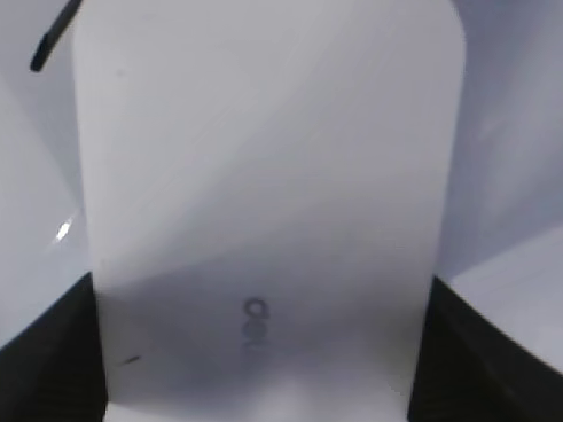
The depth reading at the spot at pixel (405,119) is 3 inches.
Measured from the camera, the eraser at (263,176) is 4 inches away.
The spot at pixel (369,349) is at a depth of 4 inches.
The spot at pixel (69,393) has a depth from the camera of 4 inches.
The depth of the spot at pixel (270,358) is 4 inches.
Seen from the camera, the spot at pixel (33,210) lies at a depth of 5 inches.
